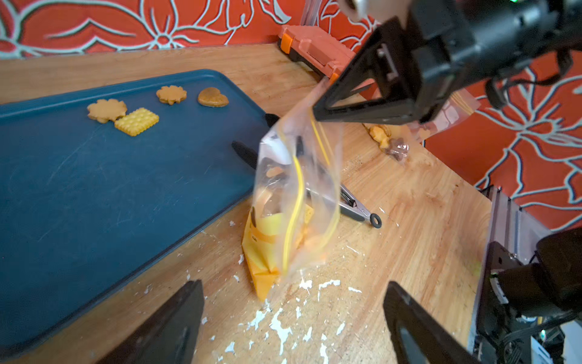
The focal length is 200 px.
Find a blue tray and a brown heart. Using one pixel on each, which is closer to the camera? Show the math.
Blue tray: pixel (106, 197), depth ≈ 23.2 cm
Brown heart: pixel (211, 97), depth ≈ 36.8 cm
Depths: 23.2 < 36.8
Closer to the camera: blue tray
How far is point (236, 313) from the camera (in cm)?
21.2
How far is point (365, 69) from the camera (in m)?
0.18
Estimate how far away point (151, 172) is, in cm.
26.5
